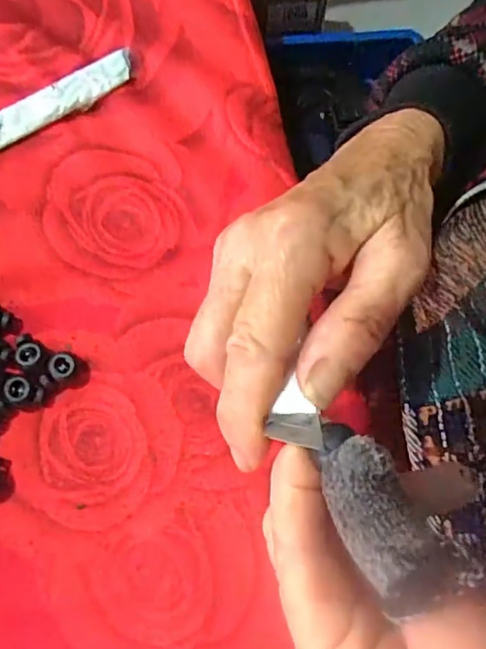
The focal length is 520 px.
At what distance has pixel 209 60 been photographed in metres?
0.293

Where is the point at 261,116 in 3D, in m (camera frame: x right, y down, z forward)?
(0.010, -0.115, 0.287)

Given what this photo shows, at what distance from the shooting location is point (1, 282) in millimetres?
260

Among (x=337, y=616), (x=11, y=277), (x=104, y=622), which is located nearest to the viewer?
(x=337, y=616)

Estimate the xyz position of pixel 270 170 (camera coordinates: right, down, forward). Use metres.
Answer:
(0.015, -0.082, 0.279)

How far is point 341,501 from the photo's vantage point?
153 mm

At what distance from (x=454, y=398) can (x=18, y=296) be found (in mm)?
218

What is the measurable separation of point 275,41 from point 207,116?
38.4 cm

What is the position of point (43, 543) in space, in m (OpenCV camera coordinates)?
(-0.091, 0.099, 0.236)

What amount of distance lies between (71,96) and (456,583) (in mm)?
279

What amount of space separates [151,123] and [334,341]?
0.587ft

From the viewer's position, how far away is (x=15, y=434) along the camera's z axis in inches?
9.73

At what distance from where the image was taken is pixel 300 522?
0.159 m

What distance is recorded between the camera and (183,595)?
0.232m

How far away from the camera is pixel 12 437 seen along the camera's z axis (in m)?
0.247

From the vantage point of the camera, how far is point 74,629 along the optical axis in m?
0.228

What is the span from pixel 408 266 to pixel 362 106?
580mm

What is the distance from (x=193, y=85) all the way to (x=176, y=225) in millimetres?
83

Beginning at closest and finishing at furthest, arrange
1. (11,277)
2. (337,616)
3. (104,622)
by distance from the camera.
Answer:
(337,616)
(104,622)
(11,277)

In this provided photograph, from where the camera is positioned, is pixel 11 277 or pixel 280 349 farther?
pixel 11 277

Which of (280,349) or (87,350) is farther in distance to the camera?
(87,350)

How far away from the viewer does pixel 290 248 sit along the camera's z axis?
0.540ft

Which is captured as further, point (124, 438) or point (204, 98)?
point (204, 98)
